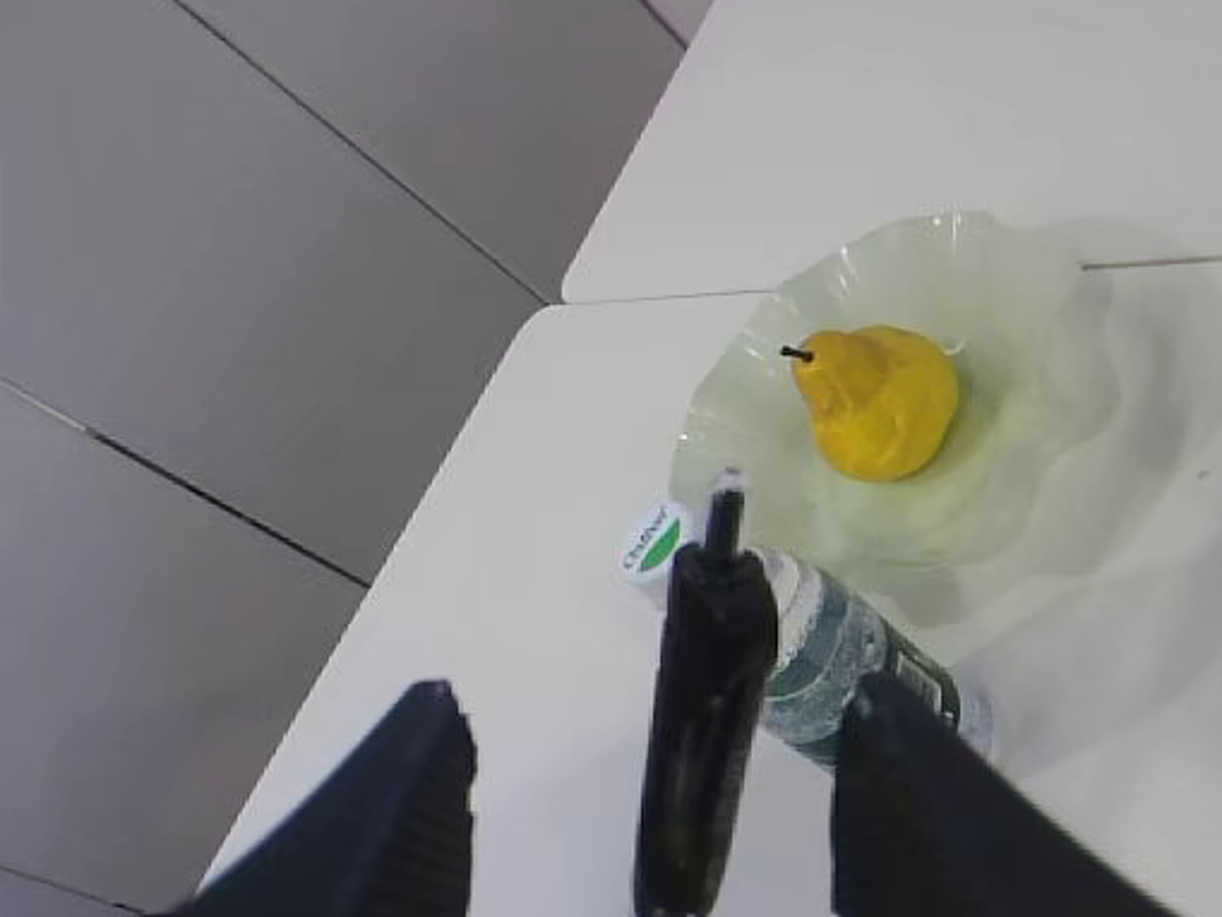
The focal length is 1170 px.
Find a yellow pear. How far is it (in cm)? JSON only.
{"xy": [879, 387], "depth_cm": 53.2}
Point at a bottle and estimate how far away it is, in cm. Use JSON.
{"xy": [836, 639], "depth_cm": 40.1}
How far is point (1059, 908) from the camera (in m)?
0.077
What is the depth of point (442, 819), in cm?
10.4
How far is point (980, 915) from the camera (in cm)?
7.6
